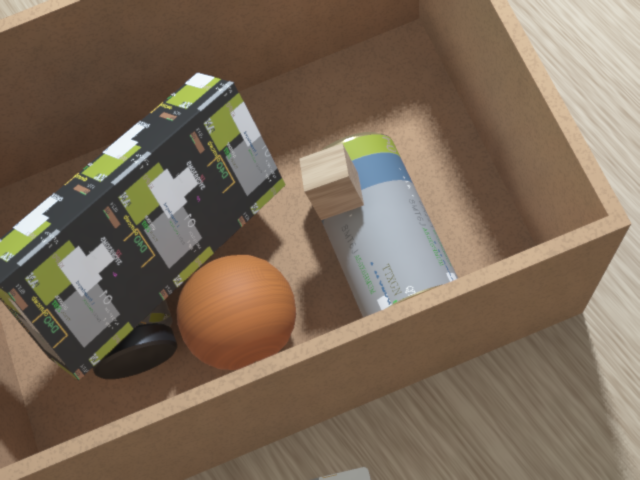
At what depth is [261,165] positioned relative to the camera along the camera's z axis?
644 mm

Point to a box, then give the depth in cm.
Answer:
(136, 223), 59.1 cm

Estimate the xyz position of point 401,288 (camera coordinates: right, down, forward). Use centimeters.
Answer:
(5.0, 3.0, 60.7)

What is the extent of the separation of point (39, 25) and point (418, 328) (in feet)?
0.938

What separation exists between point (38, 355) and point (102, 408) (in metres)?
0.061

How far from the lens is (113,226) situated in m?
0.581

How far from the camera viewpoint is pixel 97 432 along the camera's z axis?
493mm

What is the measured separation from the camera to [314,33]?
70.8 centimetres

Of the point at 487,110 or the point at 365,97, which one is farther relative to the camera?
the point at 365,97

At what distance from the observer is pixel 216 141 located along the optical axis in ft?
2.016

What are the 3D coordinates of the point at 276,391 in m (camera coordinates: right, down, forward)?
(-0.023, 0.081, 0.531)

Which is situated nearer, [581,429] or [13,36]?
[13,36]

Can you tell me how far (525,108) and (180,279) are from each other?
0.774ft

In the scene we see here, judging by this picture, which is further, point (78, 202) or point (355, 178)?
point (355, 178)

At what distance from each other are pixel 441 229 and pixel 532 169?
9.8 centimetres

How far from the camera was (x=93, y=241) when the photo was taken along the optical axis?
22.62 inches

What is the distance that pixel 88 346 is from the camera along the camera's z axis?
59.2 cm

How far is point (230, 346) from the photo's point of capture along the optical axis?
0.608 meters
